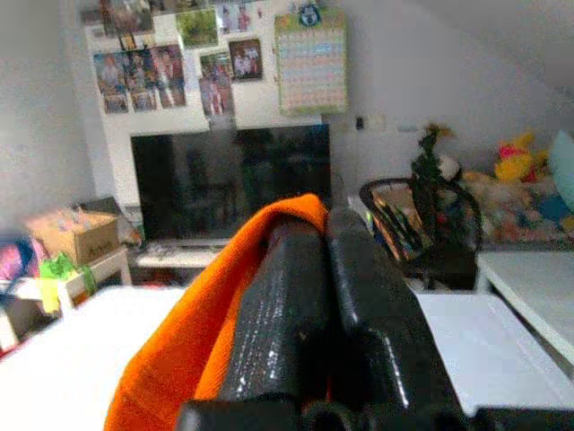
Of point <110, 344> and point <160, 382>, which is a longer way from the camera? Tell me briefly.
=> The more distant is point <110, 344>.
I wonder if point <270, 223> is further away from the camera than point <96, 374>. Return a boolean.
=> false
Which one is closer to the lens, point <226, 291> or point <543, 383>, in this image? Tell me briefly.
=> That's point <226, 291>.
